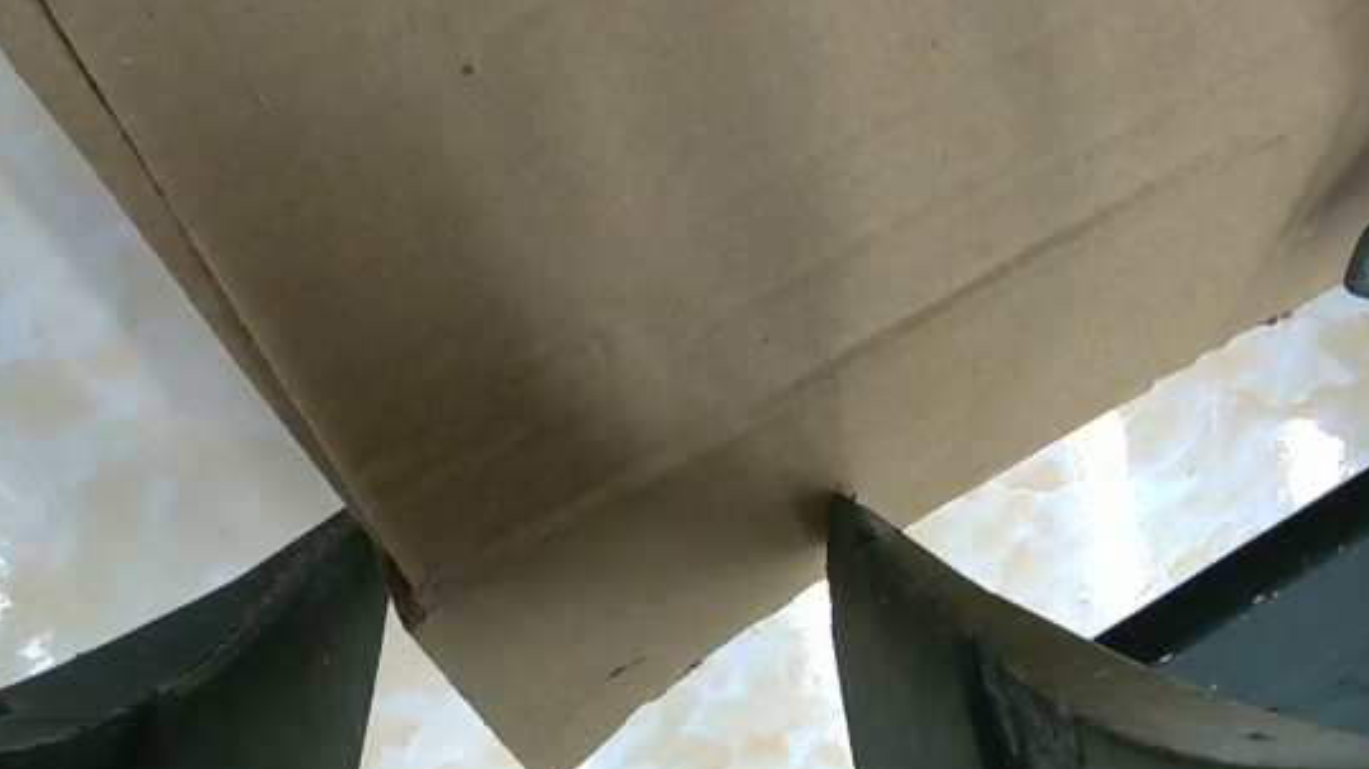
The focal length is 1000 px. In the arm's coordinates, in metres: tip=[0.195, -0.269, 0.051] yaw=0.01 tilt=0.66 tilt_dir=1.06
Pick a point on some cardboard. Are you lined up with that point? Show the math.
Cardboard: pixel (650, 171)
Going straight down, the gripper lands at: (604, 529)
Offset right in the picture ~ -0.001 m
Offset up in the picture ~ 0.054 m
Picture right, in the arm's axes = (cos(yaw), sin(yaw)) = (cos(0.01), sin(0.01)) = (1.000, 0.010)
Picture up, in the arm's axes = (-sin(yaw), cos(yaw)) = (-0.010, 1.000)
Move = offset right * picture right + offset up * picture up = -0.001 * (1.000, 0.010) + 0.054 * (-0.010, 1.000) = (-0.002, 0.054) m
New position = tip + move = (0.195, -0.269) + (-0.002, 0.054) = (0.193, -0.215) m
Distance to move = sqrt((-0.002)**2 + 0.054**2) = 0.054 m
Lined up (within 0.02 m)? 0.054 >= 0.02, so no
